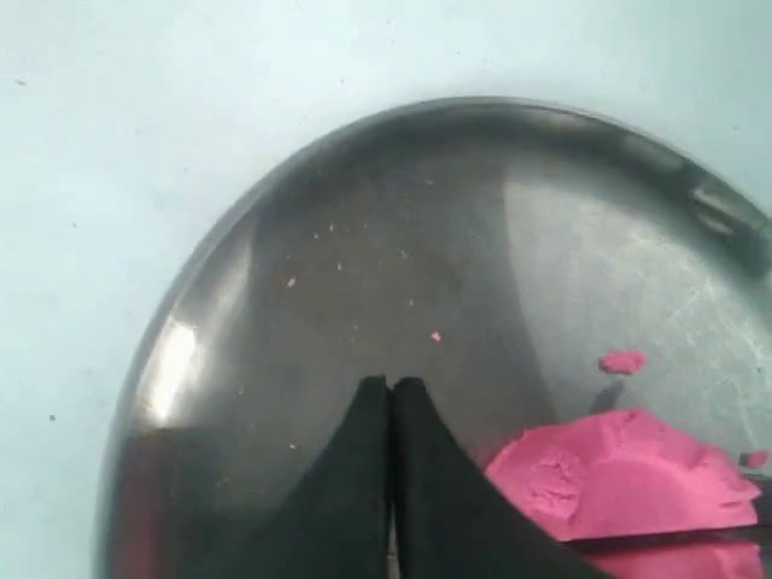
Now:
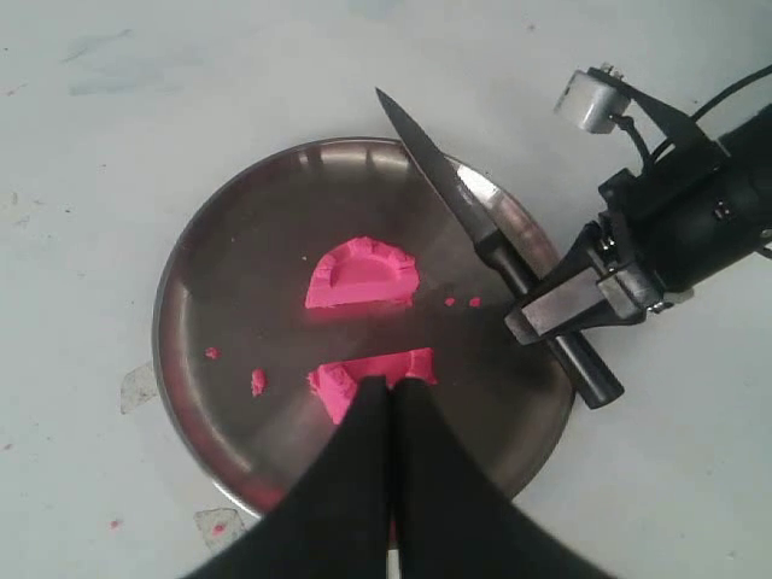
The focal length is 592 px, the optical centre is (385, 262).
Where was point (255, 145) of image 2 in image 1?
[337, 94]
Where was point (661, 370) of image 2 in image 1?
out of view
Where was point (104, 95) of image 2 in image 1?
out of view
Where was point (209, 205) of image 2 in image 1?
[253, 202]
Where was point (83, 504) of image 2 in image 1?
out of view
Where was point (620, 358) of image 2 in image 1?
out of view
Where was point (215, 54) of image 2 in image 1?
out of view
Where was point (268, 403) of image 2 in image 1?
out of view
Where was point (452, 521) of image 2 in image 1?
on the gripper
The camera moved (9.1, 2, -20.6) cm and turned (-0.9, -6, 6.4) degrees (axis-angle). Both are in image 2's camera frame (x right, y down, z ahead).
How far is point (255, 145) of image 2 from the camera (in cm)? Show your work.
Same point in image 1: (337, 94)
Lens distortion: small
Corrected for the turn = (337, 94) rotated by (0.9, 6, -6.4) degrees = (380, 88)
Disparity in x = 380 - 255 = 125 px
Pixels from centre = 380 - 385 = -5 px
Depth = (focal length · move right - pixels from centre · move ahead) / disparity = (592 · 9.1 - (-5) · (-20.6)) / 125 = (5387.2 - 103) / 125 = 5284.2 / 125 = 42.3 cm
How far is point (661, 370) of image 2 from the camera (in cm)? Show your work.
Same point in image 1: out of view, so can't triangulate
Depth ≈ 39.0 cm
